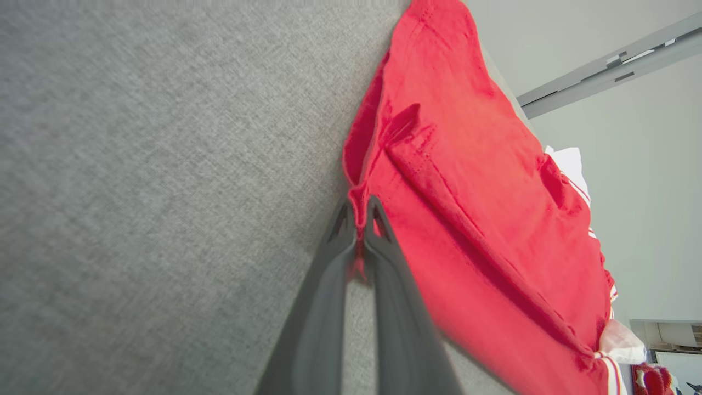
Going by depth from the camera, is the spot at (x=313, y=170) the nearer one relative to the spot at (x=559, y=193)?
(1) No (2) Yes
2
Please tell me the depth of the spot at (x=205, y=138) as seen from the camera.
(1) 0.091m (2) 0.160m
1
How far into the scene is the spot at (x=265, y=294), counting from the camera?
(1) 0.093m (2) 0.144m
1
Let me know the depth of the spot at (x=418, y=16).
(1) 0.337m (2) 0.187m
2
